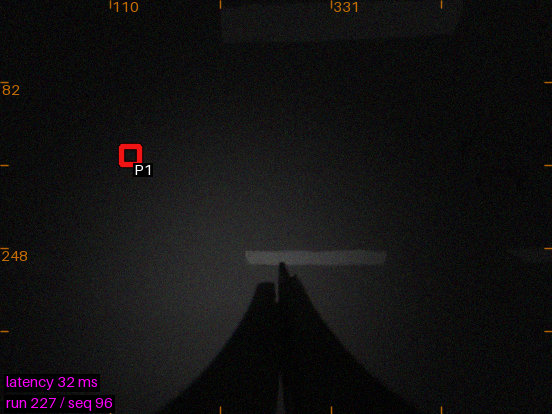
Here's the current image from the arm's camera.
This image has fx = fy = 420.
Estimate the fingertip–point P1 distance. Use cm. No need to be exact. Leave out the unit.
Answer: 28
